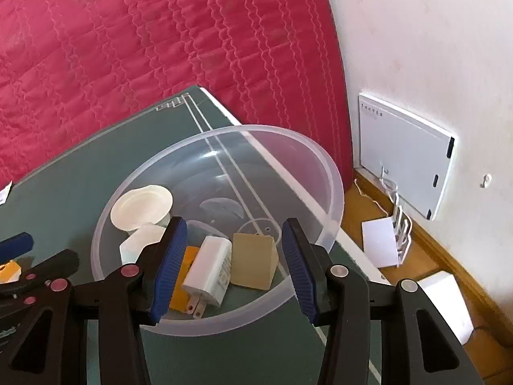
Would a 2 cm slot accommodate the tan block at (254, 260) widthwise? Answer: No
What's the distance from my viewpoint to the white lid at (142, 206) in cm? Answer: Approximately 23.4 cm
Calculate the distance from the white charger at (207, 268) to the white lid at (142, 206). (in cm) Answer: Approximately 11.4 cm
